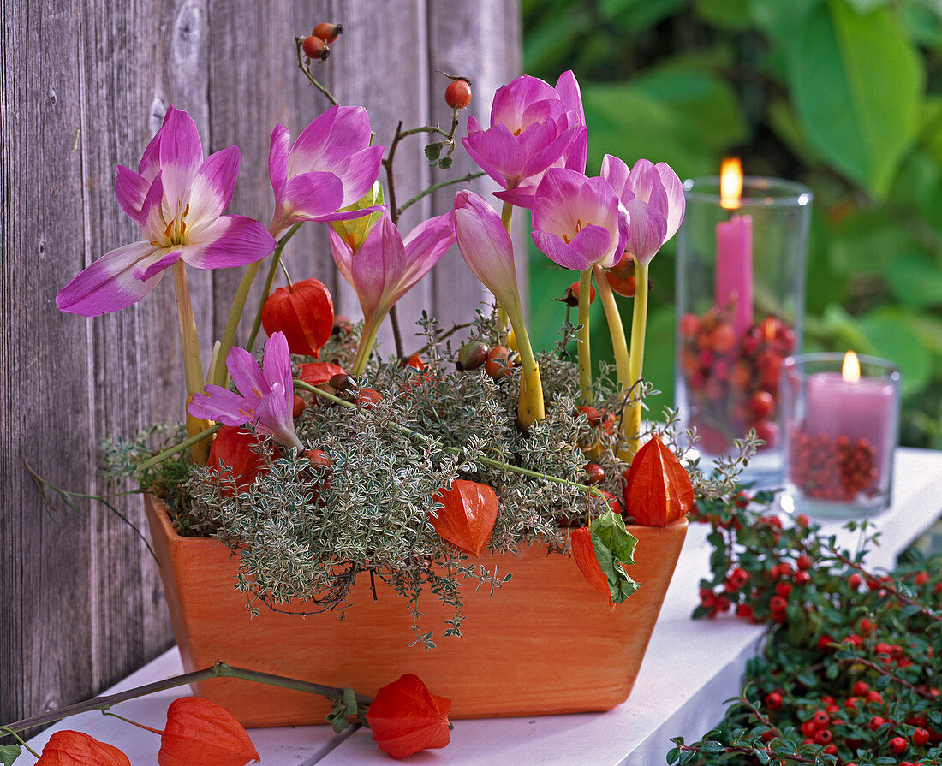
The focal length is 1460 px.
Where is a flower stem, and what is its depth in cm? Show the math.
Location: (455, 450)
Edges: (294, 382), (602, 498)
Span in the image = √((602 - 294)² + (498 - 382)²) = 329 px
True span ≈ 16.7 cm
Depth = focal length · true span / span in the image = 1460 · 16.7 / 329 = 74.1 cm
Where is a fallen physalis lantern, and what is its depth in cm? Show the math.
Location: (408, 717)
Edges: (369, 707), (448, 728)
Span in the image = √((448 - 369)² + (728 - 707)²) = 82 px
True span ≈ 4.2 cm
Depth = focal length · true span / span in the image = 1460 · 4.2 / 82 = 74.8 cm
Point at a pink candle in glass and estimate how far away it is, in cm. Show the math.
Location: (735, 252)
Edges: (729, 160), (738, 337)
Span in the image = √((738 - 729)² + (337 - 160)²) = 177 px
True span ≈ 14.3 cm
Depth = focal length · true span / span in the image = 1460 · 14.3 / 177 = 118.0 cm
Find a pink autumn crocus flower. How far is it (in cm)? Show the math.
Location: (169, 220)
Edges: (87, 314), (235, 147)
Span in the image = √((235 - 87)² + (314 - 147)²) = 223 px
True span ≈ 10.9 cm
Depth = focal length · true span / span in the image = 1460 · 10.9 / 223 = 71.4 cm
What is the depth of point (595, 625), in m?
0.800
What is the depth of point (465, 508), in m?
0.723
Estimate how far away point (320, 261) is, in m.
1.062
